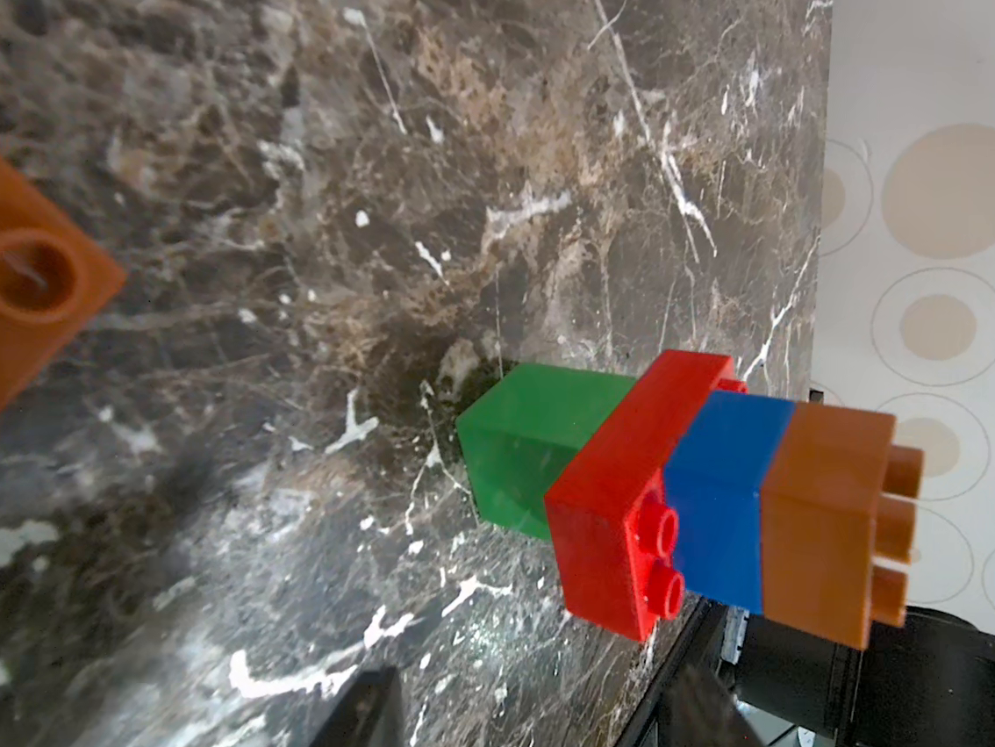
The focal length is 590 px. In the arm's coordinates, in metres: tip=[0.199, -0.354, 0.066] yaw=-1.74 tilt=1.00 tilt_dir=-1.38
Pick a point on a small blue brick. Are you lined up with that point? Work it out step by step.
Small blue brick: at (724, 456)
Going straight down, the gripper lands at: (319, 595)
Gap right in the image ~ 0.049 m
Gap up in the image ~ 0.028 m
Image right, in the arm's axes = (cos(yaw), sin(yaw)) = (cos(-1.74), sin(-1.74)) = (-0.168, -0.986)
Image up, in the arm's axes = (-sin(yaw), cos(yaw)) = (0.986, -0.168)
Move = gap right * image right + gap up * image up = 0.049 * (-0.168, -0.986) + 0.028 * (0.986, -0.168) = (0.019, -0.053) m
Goal = tip + move = (0.199, -0.354) + (0.019, -0.053) = (0.218, -0.407) m
Distance to move = sqrt(0.019**2 + (-0.053)**2) = 0.056 m
Lined up (within 0.02 m)? 0.056 >= 0.02, so no
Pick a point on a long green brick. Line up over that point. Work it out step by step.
Long green brick: at (536, 416)
Going straight down, the gripper lands at: (319, 595)
Gap right in the image ~ 0.052 m
Gap up in the image ~ 0.028 m
Image right, in the arm's axes = (cos(yaw), sin(yaw)) = (cos(-1.74), sin(-1.74)) = (-0.168, -0.986)
Image up, in the arm's axes = (-sin(yaw), cos(yaw)) = (0.986, -0.168)
Move = gap right * image right + gap up * image up = 0.052 * (-0.168, -0.986) + 0.028 * (0.986, -0.168) = (0.019, -0.056) m
Goal = tip + move = (0.199, -0.354) + (0.019, -0.056) = (0.218, -0.410) m
Distance to move = sqrt(0.019**2 + (-0.056)**2) = 0.059 m
Lined up before the move (within 0.02 m)? 0.059 >= 0.02, so no
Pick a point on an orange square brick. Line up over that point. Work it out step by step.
Orange square brick: at (834, 526)
Going straight down, the gripper lands at: (319, 595)
Gap right in the image ~ 0.045 m
Gap up in the image ~ 0.020 m
Image right, in the arm's axes = (cos(yaw), sin(yaw)) = (cos(-1.74), sin(-1.74)) = (-0.168, -0.986)
Image up, in the arm's axes = (-sin(yaw), cos(yaw)) = (0.986, -0.168)
Move = gap right * image right + gap up * image up = 0.045 * (-0.168, -0.986) + 0.020 * (0.986, -0.168) = (0.012, -0.048) m
Goal = tip + move = (0.199, -0.354) + (0.012, -0.048) = (0.211, -0.402) m
Distance to move = sqrt(0.012**2 + (-0.048)**2) = 0.049 m
Lined up before the move (within 0.02 m)? 0.049 >= 0.02, so no
